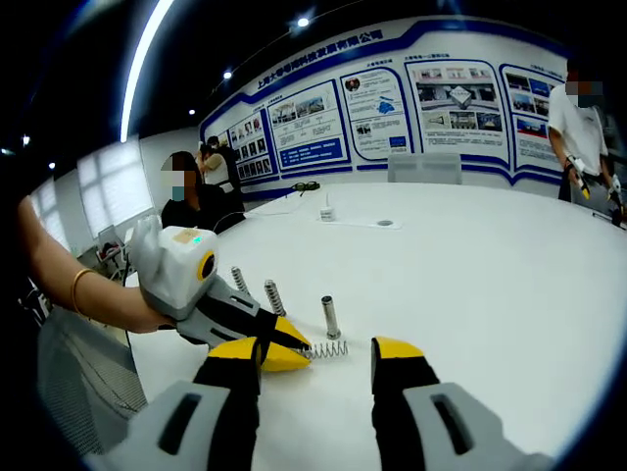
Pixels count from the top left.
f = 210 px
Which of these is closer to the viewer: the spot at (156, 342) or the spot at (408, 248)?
The spot at (156, 342)
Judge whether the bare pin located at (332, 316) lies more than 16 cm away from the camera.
Yes
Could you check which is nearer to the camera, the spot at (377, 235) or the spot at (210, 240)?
The spot at (210, 240)
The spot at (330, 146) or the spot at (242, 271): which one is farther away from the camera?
The spot at (330, 146)
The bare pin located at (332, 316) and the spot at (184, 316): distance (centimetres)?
14.7 cm
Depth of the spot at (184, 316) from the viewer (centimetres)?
14.0 cm
